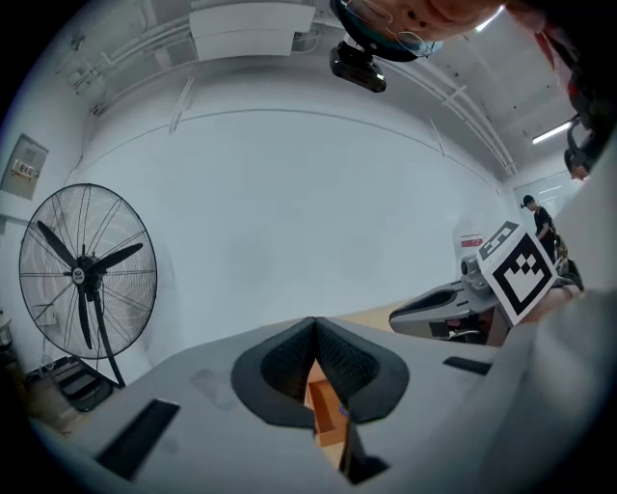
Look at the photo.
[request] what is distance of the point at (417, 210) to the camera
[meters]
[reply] 0.92
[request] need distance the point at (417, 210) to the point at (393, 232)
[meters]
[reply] 0.33
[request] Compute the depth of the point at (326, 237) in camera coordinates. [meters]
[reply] 0.75
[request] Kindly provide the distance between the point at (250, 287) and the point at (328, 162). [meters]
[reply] 0.82
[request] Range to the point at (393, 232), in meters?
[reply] 0.85
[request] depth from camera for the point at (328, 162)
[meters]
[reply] 0.80
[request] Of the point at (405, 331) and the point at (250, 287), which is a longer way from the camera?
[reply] point at (250, 287)
